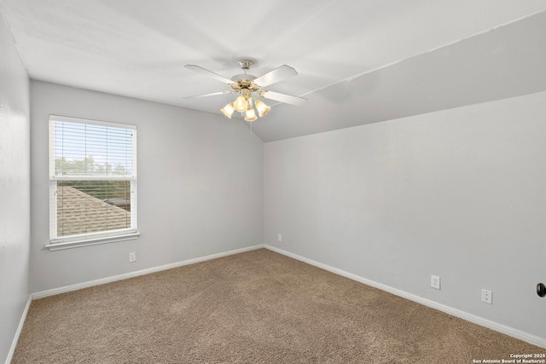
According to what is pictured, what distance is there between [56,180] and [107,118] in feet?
2.97

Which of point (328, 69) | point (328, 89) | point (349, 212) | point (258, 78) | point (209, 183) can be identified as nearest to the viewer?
point (258, 78)

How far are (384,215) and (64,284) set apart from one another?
379cm

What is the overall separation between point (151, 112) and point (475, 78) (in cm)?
363

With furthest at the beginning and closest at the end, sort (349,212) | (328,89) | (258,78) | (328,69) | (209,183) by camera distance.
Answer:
1. (209,183)
2. (349,212)
3. (328,89)
4. (328,69)
5. (258,78)

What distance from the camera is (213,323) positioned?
244 cm

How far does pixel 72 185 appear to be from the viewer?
3.09 metres

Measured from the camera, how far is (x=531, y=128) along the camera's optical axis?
214 cm

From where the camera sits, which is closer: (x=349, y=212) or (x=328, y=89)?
(x=328, y=89)

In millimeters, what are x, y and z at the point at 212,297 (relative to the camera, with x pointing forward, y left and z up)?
(2951, 674, -1282)

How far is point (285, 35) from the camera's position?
1.94 m

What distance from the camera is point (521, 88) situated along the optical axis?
6.95 feet

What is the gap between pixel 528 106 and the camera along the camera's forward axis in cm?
215

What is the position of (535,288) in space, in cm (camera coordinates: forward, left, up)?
(213, -209, -85)

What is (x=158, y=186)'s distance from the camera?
3.71 meters

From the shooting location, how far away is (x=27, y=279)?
2.71 metres

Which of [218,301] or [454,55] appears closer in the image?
[454,55]

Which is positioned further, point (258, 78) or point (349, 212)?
point (349, 212)

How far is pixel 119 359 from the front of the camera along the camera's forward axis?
197 centimetres

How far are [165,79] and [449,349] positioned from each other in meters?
3.54

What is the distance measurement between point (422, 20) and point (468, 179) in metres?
1.53

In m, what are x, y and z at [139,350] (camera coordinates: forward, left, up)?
(2.06, 1.03, -1.31)

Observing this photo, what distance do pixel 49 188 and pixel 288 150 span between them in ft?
10.4
